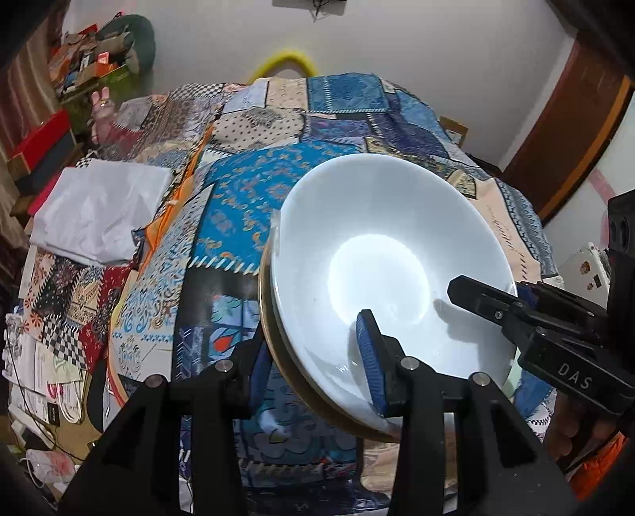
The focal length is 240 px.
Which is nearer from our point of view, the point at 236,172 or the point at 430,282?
the point at 430,282

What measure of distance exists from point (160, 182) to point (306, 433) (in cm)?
56.5

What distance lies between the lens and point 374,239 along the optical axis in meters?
0.153

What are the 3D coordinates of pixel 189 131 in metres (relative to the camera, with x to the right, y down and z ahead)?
(-0.440, -0.428, 0.672)

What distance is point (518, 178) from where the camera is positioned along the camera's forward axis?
1.635m

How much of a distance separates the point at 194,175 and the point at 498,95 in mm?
2204

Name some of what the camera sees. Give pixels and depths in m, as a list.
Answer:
- quilt [222, 222]: 0.265 m

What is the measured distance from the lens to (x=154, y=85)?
1.050 meters

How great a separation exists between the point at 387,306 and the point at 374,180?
0.248ft

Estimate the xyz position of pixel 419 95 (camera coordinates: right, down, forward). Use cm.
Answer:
(71.9, -115.2, 135.1)

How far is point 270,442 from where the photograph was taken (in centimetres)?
15.8

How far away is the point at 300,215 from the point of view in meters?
0.111

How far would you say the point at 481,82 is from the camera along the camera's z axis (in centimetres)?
117.3

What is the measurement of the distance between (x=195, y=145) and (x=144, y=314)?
49.4 centimetres

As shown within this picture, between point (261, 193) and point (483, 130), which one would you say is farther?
point (483, 130)

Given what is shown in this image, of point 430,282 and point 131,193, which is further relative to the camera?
point 131,193

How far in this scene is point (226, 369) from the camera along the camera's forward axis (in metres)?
0.073

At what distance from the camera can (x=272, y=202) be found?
307 millimetres
